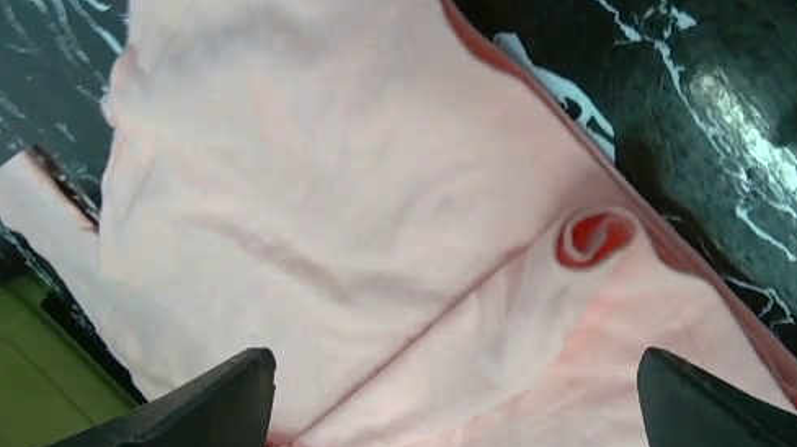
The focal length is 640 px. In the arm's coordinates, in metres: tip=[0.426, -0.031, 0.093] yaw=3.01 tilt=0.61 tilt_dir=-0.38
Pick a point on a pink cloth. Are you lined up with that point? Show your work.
Pink cloth: pixel (345, 190)
Going straight down, the gripper lands at: (575, 228)
Error right in the picture: about -0.115 m
Error up in the picture: about -0.040 m, after correcting for the viewing angle (in raw pixels, the point is above the landing spot)
Picture right, in the arm's axes = (cos(yaw), sin(yaw)) = (cos(3.01), sin(3.01)) = (-0.991, 0.131)
Picture up, in the arm's axes = (-sin(yaw), cos(yaw)) = (-0.131, -0.991)
Move = error right * picture right + error up * picture up = -0.115 * (-0.991, 0.131) + (-0.040) * (-0.131, -0.991) = (0.119, 0.025) m
Target = tip + move = (0.426, -0.031) + (0.119, 0.025) = (0.545, -0.006) m
Distance to move = sqrt(0.119^2 + 0.025^2) = 0.122 m
Lined up (within 0.02 m)? 0.122 >= 0.02, so no
